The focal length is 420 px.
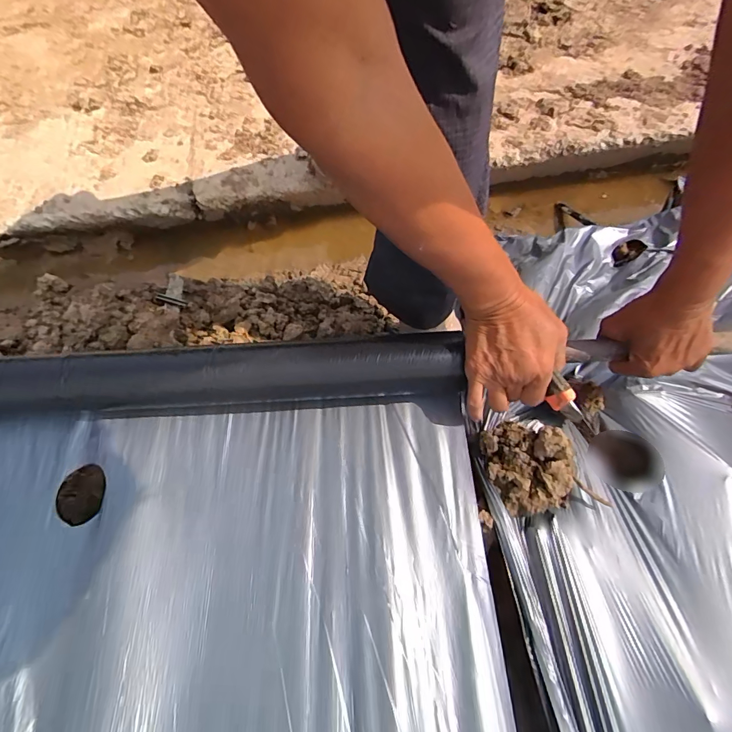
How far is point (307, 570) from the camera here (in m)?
0.385

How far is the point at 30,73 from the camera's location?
1090 mm

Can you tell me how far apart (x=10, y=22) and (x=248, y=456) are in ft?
5.428

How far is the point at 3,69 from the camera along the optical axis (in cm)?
111.6

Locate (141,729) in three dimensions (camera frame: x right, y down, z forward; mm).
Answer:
(-179, 291, 332)

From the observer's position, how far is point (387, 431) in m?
0.443

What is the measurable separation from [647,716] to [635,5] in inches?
57.13

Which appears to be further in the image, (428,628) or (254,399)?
(254,399)

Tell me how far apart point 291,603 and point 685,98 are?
1201mm

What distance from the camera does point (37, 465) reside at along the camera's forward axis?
1.452 feet

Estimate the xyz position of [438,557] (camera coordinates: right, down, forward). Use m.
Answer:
(0.067, 0.177, 0.385)

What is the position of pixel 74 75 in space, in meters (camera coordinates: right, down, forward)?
(-0.763, -0.759, 1.086)

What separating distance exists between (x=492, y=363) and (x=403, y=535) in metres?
0.181

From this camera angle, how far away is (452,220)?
0.297m

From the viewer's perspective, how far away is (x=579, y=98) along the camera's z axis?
915 mm

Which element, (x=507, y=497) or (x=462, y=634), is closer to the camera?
(x=462, y=634)

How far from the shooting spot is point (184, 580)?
0.387 metres

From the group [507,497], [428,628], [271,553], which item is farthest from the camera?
[507,497]

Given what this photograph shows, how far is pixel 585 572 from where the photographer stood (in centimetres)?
42.8

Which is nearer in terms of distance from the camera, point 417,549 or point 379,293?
point 417,549

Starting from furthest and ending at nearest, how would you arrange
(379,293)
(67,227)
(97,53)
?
(97,53)
(67,227)
(379,293)

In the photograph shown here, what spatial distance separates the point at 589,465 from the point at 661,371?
0.496 ft

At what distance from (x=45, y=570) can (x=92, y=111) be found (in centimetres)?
108.6
